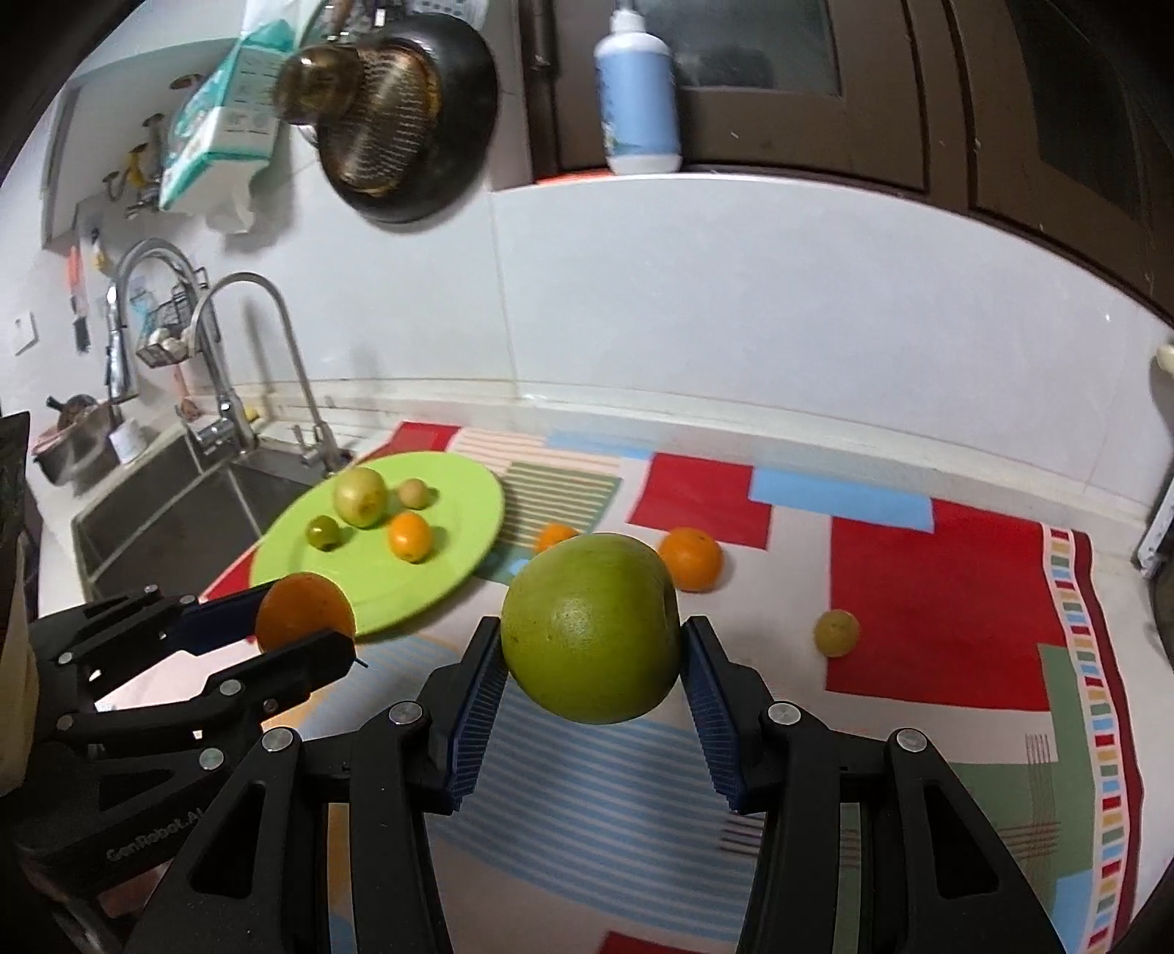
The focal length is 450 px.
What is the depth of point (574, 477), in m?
0.382
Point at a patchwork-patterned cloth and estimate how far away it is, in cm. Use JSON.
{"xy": [593, 839], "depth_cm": 16.0}
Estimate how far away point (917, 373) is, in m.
0.276
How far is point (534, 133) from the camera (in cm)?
32.5
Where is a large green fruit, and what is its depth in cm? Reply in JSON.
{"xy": [588, 614], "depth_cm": 9.6}
